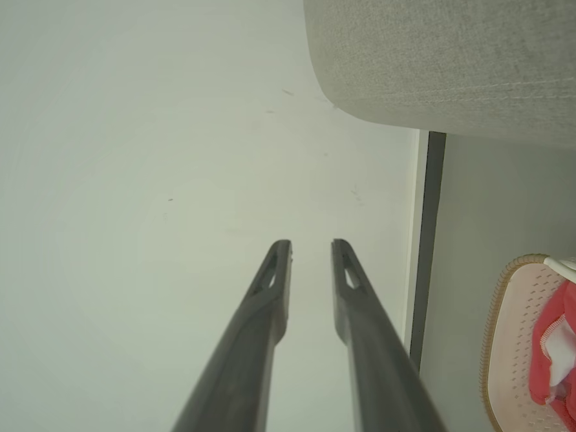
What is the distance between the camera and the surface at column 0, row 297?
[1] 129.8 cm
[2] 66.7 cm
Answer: [2]
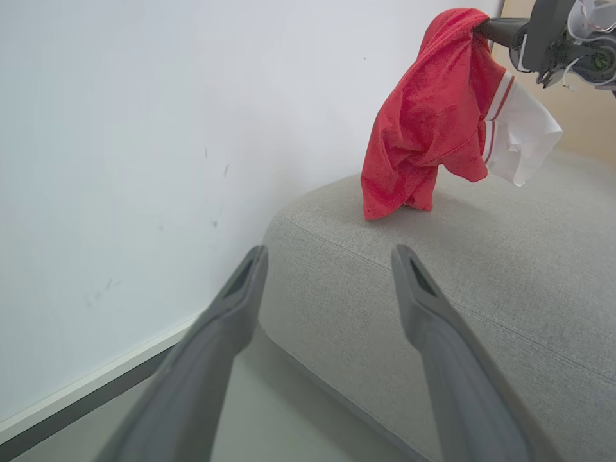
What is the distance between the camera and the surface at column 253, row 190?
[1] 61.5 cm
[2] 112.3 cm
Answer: [1]
